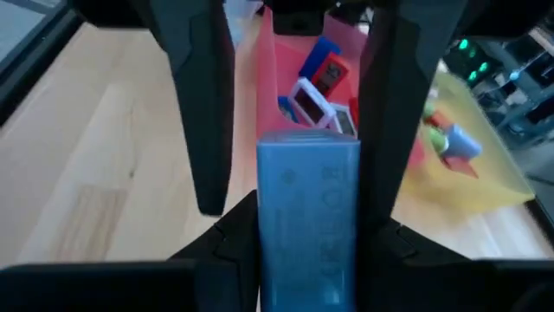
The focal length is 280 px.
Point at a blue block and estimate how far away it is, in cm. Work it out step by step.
Pixel: (308, 159)
Edge pixels: (259, 220), (355, 220)
Size in pixels = 355 - 259 = 96 px
Real size ~ 2.5 cm
Depth = focal length * real size / size in pixels = 280 * 2.5 / 96 = 7.3 cm
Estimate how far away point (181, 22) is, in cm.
7.2
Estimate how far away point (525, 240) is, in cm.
42.9
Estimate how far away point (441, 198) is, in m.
0.379
